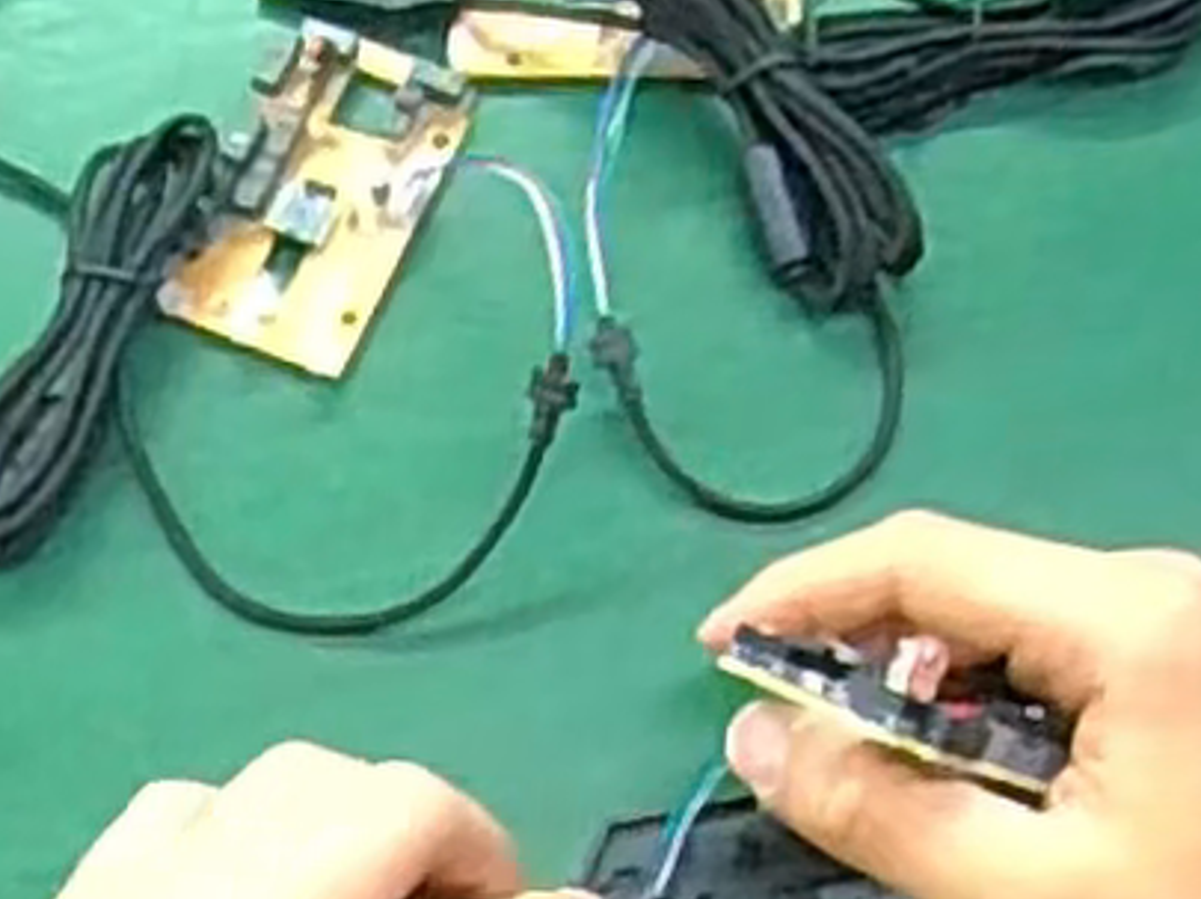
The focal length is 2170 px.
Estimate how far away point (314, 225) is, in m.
0.465
